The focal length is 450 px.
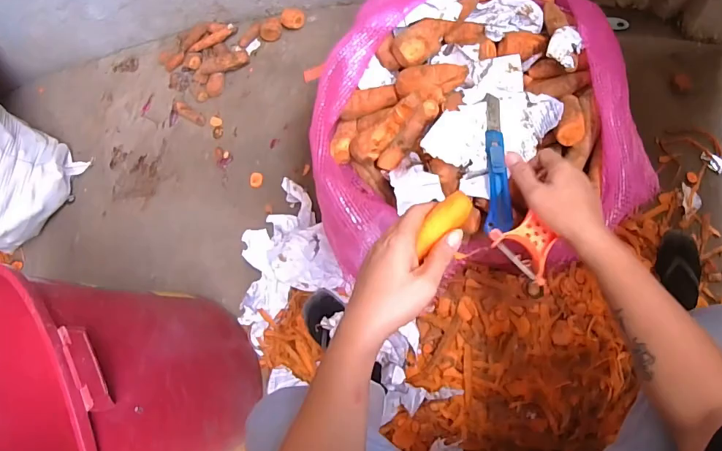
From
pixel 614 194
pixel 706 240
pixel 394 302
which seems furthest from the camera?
pixel 706 240

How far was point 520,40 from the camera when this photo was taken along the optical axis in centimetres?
54.9

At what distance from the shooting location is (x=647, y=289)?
0.330m

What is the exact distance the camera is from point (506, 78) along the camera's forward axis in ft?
1.763

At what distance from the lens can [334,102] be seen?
57.1cm

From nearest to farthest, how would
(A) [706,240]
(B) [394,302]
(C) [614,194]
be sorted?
(B) [394,302] → (C) [614,194] → (A) [706,240]

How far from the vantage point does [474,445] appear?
0.753 metres

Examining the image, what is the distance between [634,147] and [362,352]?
406 millimetres

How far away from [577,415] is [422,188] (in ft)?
1.648

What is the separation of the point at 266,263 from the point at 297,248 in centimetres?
9.7

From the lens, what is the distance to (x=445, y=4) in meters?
0.550

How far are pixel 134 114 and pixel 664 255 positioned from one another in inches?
53.06

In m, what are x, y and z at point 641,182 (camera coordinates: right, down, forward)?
(0.338, -0.054, 0.466)

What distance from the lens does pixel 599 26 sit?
523 millimetres

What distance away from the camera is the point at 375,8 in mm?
595

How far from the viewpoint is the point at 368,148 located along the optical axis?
1.881ft

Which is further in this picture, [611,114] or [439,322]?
[439,322]

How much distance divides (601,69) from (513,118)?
5.40 inches

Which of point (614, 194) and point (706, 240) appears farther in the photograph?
point (706, 240)

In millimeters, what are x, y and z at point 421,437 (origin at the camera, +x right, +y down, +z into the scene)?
(101, 403, 779)

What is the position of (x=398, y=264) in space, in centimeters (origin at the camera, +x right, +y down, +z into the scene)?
(3.0, 3.2, 36.5)

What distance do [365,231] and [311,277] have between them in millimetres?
357
